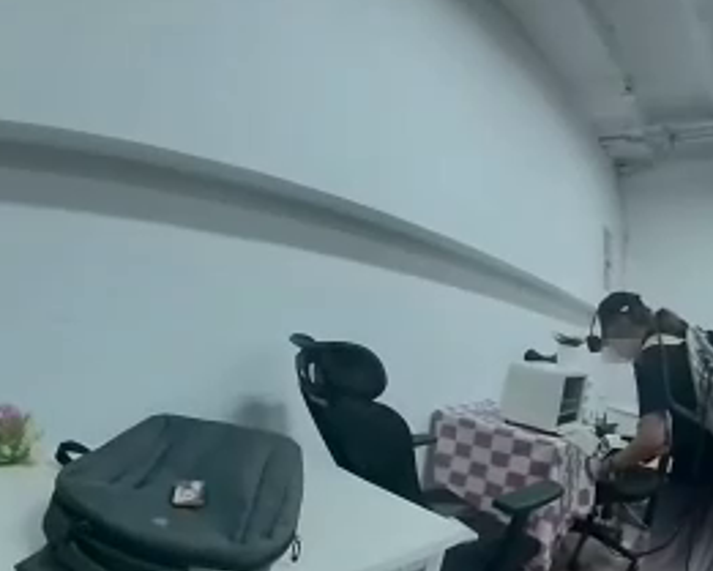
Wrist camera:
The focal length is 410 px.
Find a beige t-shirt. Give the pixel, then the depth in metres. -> I can't spot any beige t-shirt.
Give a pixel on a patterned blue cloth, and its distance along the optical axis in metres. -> The camera can't see the patterned blue cloth from here.
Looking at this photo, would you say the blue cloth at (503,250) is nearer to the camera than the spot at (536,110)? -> I don't see a blue cloth.
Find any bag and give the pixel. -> (181,487)
